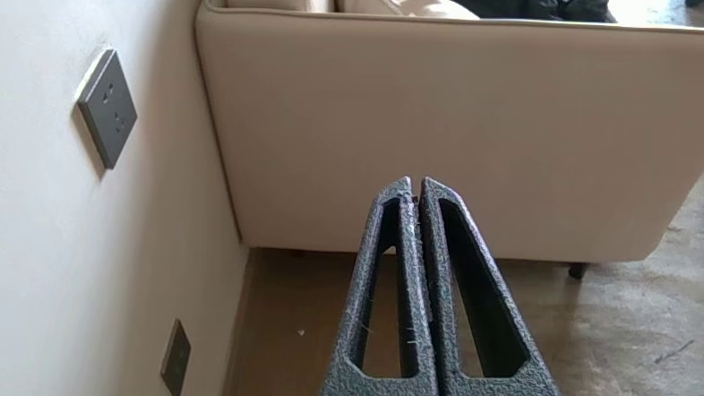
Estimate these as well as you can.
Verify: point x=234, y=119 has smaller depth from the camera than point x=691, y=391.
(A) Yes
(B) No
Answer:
(A) Yes
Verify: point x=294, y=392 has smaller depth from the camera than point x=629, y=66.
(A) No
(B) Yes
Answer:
(A) No
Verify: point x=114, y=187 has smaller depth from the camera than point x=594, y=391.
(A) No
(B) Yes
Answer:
(B) Yes
